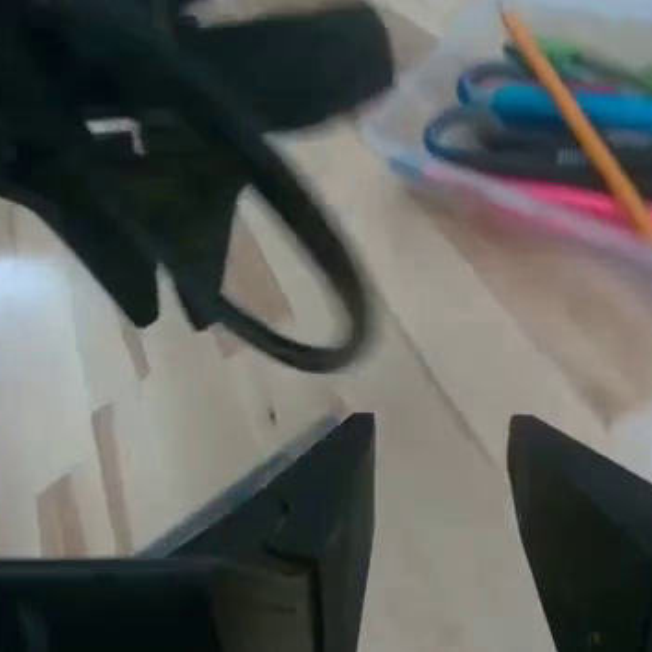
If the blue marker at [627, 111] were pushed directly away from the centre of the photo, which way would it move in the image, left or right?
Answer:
Right.
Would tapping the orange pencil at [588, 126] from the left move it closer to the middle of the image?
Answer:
No.
